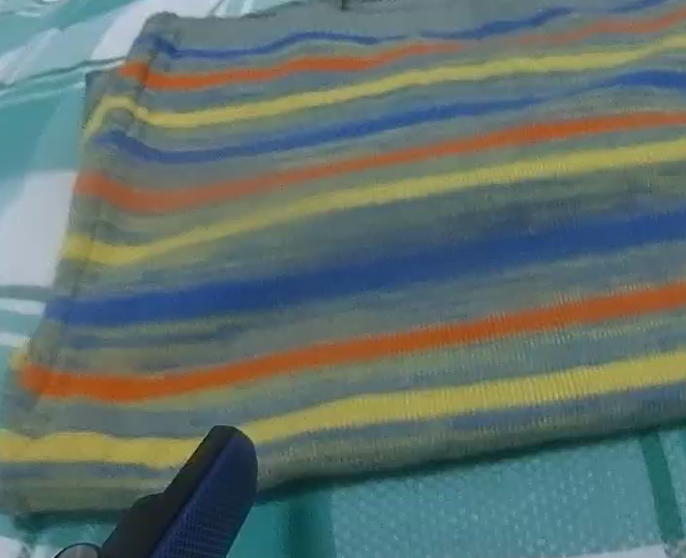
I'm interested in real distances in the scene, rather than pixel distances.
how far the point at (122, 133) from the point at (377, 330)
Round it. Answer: 16 cm
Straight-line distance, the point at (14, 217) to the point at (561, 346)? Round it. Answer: Straight line: 24 cm.
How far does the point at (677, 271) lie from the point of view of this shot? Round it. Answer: Roughly 16 cm.
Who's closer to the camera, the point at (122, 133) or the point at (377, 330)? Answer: I'd say the point at (377, 330).
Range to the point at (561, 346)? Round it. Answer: Maybe 15 cm.
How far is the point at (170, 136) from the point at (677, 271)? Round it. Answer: Somewhere around 21 cm.
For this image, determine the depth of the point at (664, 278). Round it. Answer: I'd say 16 cm.
